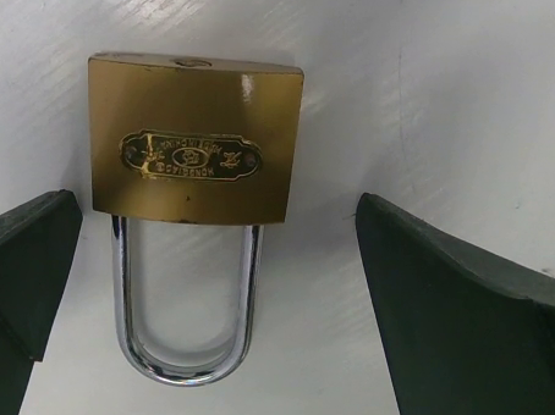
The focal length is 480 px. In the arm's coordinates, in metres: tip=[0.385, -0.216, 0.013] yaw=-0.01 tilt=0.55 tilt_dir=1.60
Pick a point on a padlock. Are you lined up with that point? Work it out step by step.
Padlock: pixel (193, 133)
Going straight down, the gripper lands at: (215, 199)
Gap right in the picture ~ -0.004 m
Gap up in the picture ~ 0.026 m
Picture right, in the arm's axes = (cos(yaw), sin(yaw)) = (cos(-0.01), sin(-0.01)) = (1.000, -0.010)
Picture up, in the arm's axes = (-sin(yaw), cos(yaw)) = (0.010, 1.000)
Move = gap right * picture right + gap up * picture up = -0.004 * (1.000, -0.010) + 0.026 * (0.010, 1.000) = (-0.004, 0.026) m
Goal = tip + move = (0.385, -0.216) + (-0.004, 0.026) = (0.381, -0.190) m
Length of the move = sqrt((-0.004)**2 + 0.026**2) = 0.026 m
Lined up (within 0.02 m)? 0.026 >= 0.02, so no
